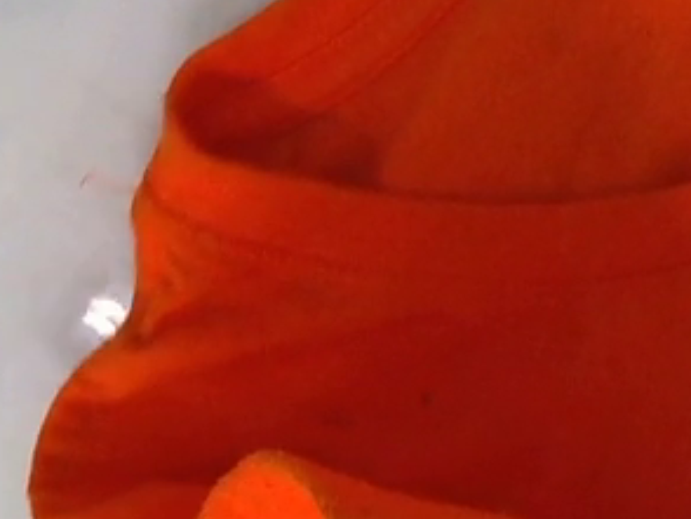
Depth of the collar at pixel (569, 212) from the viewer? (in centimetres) 18.6
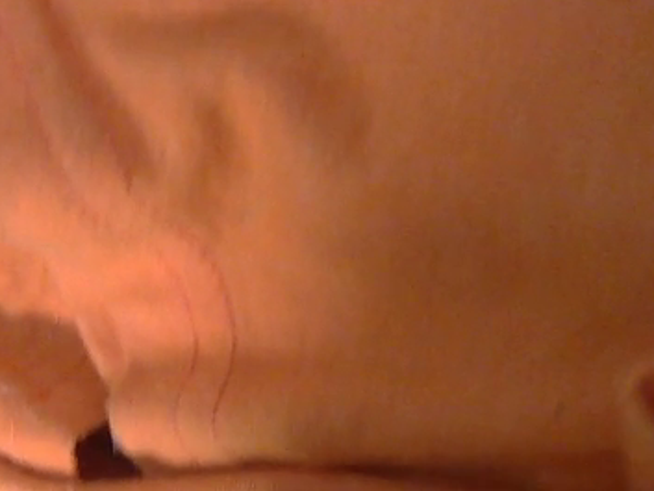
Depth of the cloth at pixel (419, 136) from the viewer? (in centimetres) 7.5
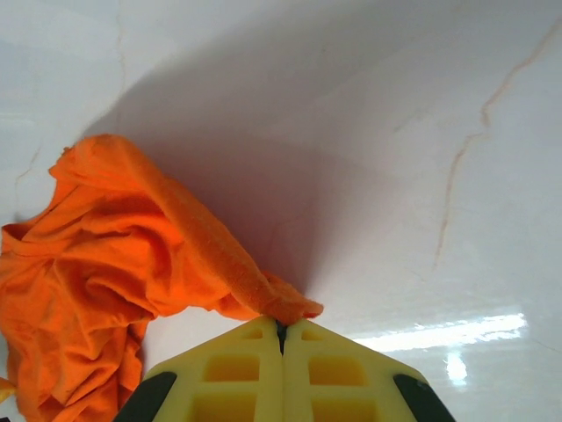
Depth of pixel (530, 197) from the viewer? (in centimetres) 16.6
